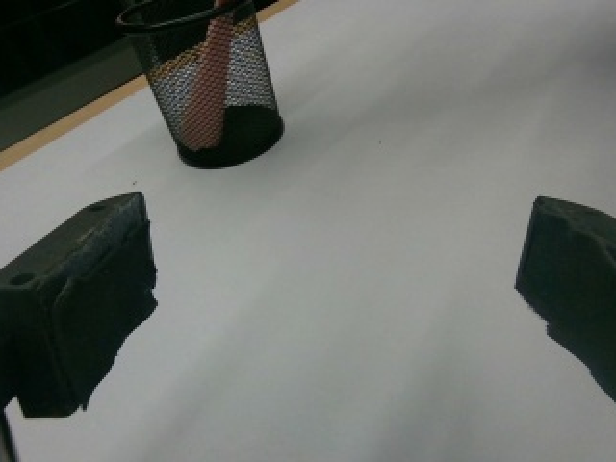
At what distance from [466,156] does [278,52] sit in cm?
28.0

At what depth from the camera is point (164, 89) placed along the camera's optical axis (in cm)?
26.3

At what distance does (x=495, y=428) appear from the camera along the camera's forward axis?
138mm

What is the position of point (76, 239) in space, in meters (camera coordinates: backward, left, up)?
(-0.077, 0.043, -0.002)

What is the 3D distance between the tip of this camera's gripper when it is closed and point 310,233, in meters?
0.11

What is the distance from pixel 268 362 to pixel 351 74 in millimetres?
288

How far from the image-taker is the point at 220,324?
0.622ft

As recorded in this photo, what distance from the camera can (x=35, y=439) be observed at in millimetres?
163

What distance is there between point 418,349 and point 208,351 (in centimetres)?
8.8

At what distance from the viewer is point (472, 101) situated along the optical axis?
30.3 centimetres

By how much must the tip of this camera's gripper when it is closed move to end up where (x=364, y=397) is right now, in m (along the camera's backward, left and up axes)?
(-0.040, -0.011, -0.055)

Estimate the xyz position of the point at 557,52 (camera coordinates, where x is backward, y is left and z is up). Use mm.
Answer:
(-340, -204, 146)

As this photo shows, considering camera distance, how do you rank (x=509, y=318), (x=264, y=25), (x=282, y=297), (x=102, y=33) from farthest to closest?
(x=102, y=33)
(x=264, y=25)
(x=282, y=297)
(x=509, y=318)

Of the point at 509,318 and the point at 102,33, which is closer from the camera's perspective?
the point at 509,318

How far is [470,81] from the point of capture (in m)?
0.33

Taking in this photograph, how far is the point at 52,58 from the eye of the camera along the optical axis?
1540 mm

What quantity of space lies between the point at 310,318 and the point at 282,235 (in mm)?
59

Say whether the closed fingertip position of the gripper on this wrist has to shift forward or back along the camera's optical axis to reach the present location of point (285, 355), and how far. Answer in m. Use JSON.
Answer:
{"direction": "forward", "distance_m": 0.059}

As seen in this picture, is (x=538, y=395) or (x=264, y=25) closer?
(x=538, y=395)

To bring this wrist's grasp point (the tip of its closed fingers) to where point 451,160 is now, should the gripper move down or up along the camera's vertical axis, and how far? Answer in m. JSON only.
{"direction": "up", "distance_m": 0.049}

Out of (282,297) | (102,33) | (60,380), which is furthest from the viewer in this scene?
(102,33)

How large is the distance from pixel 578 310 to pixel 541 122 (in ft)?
0.76

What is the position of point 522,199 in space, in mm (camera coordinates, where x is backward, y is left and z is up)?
(-217, -112, 17)

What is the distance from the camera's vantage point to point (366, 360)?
0.16 m

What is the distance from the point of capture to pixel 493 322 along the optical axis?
0.547ft

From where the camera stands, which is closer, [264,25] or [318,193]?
[318,193]

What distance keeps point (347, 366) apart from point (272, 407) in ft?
0.11
